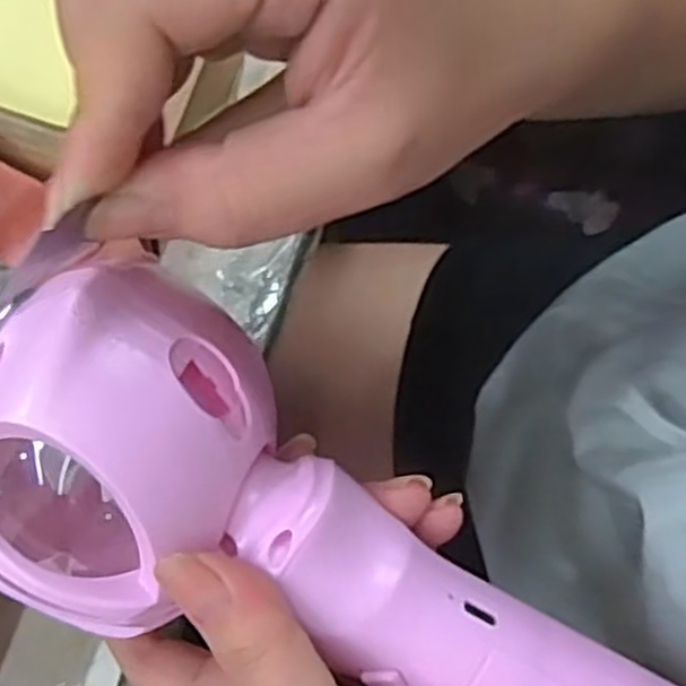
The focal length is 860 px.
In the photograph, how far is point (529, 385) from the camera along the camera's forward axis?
0.42m

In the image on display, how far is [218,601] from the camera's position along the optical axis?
183 millimetres

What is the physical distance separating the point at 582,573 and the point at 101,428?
27.1 cm

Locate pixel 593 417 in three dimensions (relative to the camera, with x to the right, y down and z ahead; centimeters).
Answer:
(9.4, 3.1, 35.2)

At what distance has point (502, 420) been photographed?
0.42m

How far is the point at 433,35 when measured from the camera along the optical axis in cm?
17.7

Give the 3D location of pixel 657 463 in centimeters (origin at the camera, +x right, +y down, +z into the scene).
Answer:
(9.2, 3.8, 27.6)

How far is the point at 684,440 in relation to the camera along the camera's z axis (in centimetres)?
28.1

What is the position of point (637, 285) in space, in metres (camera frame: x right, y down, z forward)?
(0.129, -0.022, 0.429)

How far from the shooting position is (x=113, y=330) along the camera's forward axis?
0.592ft

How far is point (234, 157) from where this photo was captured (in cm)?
17.5

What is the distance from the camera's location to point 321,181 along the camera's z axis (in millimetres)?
177

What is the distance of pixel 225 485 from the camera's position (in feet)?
0.63

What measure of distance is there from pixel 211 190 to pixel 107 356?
0.04 m
